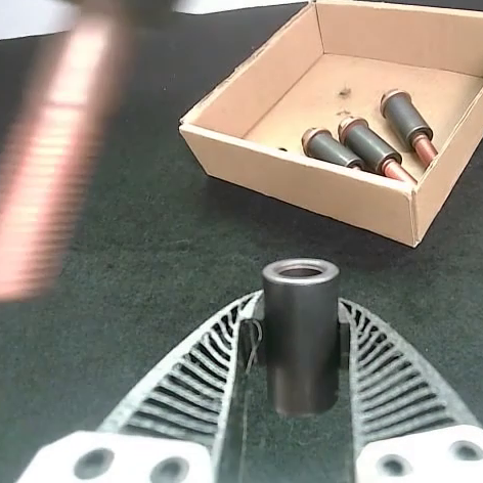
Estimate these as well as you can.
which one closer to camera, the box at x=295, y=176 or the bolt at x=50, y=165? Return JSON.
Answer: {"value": "box"}
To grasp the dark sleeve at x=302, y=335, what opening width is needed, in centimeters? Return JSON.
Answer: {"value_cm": 1.8}
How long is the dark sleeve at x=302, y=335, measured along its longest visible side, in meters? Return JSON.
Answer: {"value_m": 0.039}
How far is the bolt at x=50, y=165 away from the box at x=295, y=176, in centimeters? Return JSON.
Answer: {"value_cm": 23.1}
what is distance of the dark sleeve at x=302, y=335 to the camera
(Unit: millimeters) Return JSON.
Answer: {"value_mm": 111}
